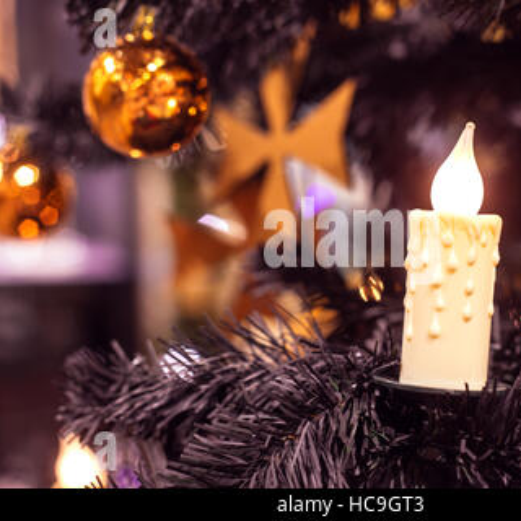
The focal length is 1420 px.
Query: Along whichever side is longest, how long is the black candle holder seen at (429, 393)?
Result: 4.8 centimeters
Query: Does the gold christmas ornament ball seen at (145, 96) have a width larger than 10 centimeters?
Result: no
Query: what length is the white candle seen at (450, 279)
Result: 9.2 centimeters
